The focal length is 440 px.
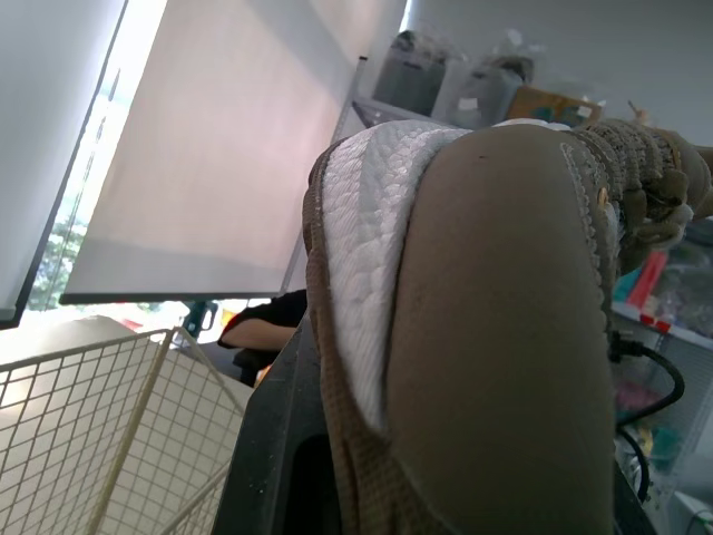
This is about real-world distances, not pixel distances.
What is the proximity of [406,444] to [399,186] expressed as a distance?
4.2cm

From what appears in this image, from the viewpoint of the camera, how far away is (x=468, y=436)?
6.4cm

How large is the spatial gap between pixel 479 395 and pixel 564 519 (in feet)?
0.062

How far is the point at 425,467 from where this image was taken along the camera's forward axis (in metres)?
0.064

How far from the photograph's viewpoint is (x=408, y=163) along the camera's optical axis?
8.1cm

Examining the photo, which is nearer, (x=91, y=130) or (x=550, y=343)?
(x=550, y=343)

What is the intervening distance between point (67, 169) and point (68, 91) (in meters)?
0.156

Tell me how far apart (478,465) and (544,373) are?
17mm

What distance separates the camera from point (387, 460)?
0.066 metres

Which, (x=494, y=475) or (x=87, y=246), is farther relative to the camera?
(x=87, y=246)

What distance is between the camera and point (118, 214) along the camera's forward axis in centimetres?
105.9

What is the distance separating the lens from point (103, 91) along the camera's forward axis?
91.3 cm

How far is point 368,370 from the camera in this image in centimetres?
7.4

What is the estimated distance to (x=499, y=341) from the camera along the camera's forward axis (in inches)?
2.77

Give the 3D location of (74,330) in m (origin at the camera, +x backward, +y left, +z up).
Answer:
(-0.688, 0.451, -0.102)

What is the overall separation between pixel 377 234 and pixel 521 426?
1.42 inches

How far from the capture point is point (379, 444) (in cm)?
6.8

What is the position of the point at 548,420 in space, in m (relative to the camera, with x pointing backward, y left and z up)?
(-0.064, -0.028, -0.023)

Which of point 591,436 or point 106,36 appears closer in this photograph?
point 591,436

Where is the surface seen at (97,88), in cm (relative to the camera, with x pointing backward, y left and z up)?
(-90.3, 54.4, 36.9)

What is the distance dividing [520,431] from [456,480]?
0.012 m
